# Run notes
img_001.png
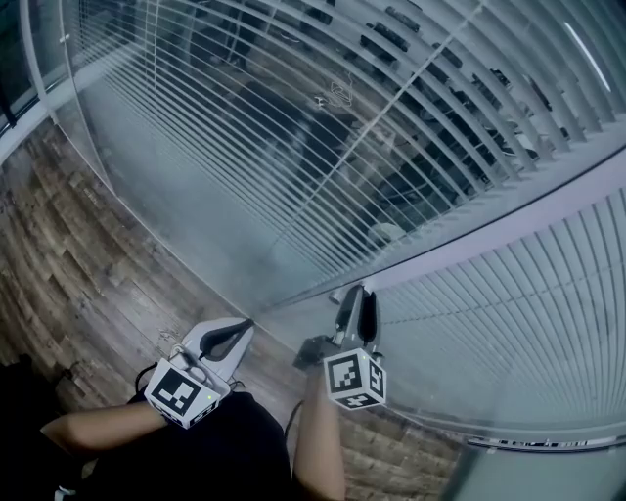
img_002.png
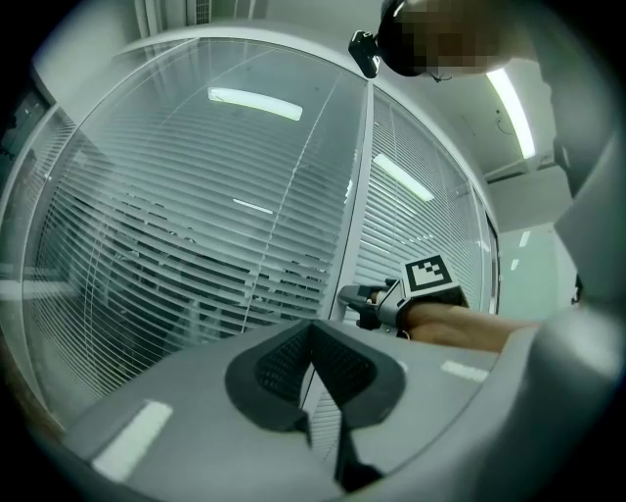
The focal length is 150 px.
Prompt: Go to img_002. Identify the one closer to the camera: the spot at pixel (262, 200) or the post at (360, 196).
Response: the spot at pixel (262, 200)

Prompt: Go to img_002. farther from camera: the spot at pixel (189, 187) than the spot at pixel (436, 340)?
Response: yep

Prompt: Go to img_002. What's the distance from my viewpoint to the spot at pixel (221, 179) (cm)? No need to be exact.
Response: roughly 26cm

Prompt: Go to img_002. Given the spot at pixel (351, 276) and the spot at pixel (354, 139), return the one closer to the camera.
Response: the spot at pixel (351, 276)

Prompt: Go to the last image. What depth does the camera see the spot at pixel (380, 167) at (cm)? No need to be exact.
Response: roughly 42cm

